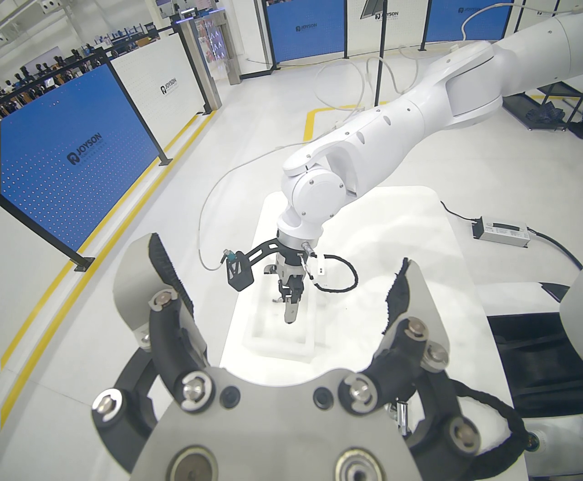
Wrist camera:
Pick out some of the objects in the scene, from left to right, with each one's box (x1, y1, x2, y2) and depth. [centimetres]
blue partition panel: [0, 66, 158, 250]; 160.0 cm
white partition panel: [112, 34, 205, 148]; 247.0 cm
white partition panel: [222, 0, 272, 75]; 361.1 cm
blue partition panel: [267, 0, 344, 62]; 389.2 cm
white partition panel: [348, 0, 428, 56]; 350.1 cm
silver power adapter: [472, 216, 530, 247]; 121.5 cm

